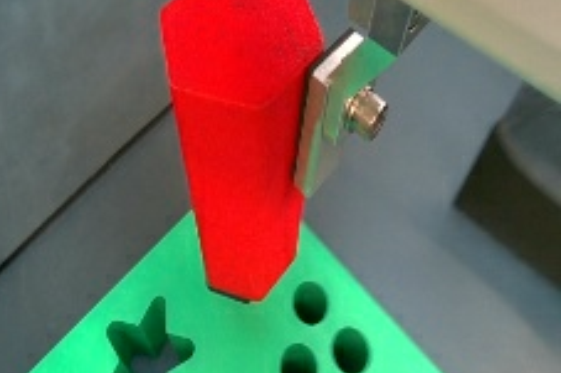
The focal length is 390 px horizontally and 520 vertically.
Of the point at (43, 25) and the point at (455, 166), the point at (43, 25) is higher.
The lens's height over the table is 27.4 centimeters.
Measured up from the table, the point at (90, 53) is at 5.8 centimeters.
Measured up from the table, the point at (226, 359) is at 4.8 centimeters.
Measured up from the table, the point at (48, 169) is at 2.5 centimeters.
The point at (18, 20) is 9.3 centimeters above the table.
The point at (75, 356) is 4.8 centimeters above the table.
